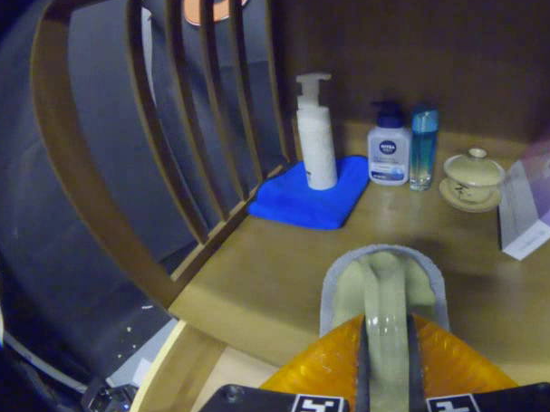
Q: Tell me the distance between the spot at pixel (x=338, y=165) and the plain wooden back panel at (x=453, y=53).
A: About 25.0 cm apart.
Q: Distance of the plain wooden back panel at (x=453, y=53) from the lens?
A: Estimated at 25.2 cm.
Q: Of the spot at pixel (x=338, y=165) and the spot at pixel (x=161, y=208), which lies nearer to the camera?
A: The nearer one is the spot at pixel (x=338, y=165).
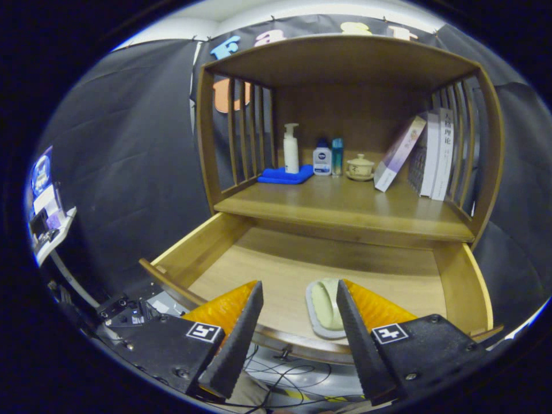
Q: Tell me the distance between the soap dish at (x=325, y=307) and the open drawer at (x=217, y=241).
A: About 26.7 cm apart.
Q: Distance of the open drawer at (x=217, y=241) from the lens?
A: Estimated at 38.2 cm.
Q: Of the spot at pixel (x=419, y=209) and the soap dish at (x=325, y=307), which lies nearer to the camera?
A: The nearer one is the soap dish at (x=325, y=307).
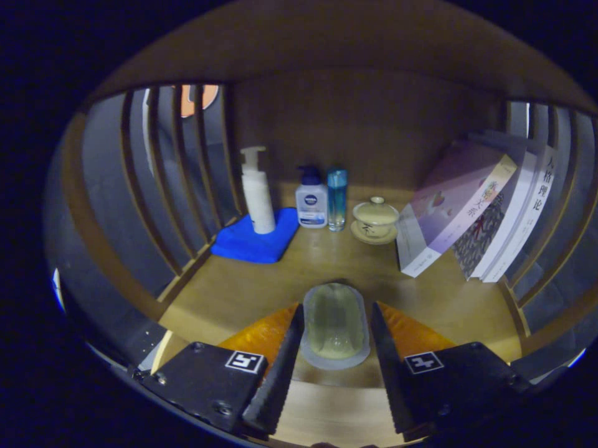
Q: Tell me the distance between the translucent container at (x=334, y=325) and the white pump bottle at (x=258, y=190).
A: About 26.6 cm apart.
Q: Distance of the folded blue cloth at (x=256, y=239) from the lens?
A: Estimated at 34.8 cm.
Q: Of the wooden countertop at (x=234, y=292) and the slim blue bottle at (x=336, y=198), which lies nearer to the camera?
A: The nearer one is the wooden countertop.
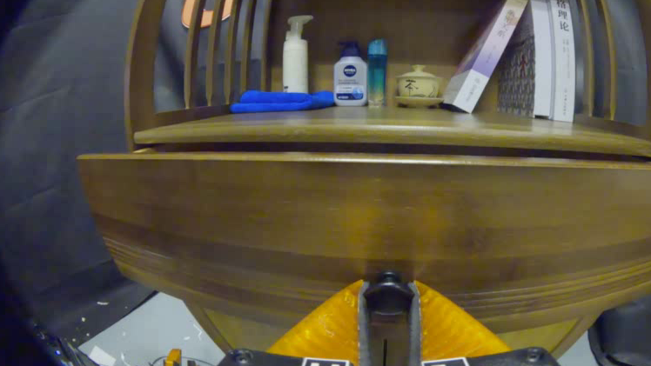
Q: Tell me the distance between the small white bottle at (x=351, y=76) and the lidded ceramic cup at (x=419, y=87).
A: About 12.7 cm apart.
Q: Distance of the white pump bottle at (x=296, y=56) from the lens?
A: Estimated at 43.3 cm.
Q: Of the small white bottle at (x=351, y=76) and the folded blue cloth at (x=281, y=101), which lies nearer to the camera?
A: The nearer one is the folded blue cloth.
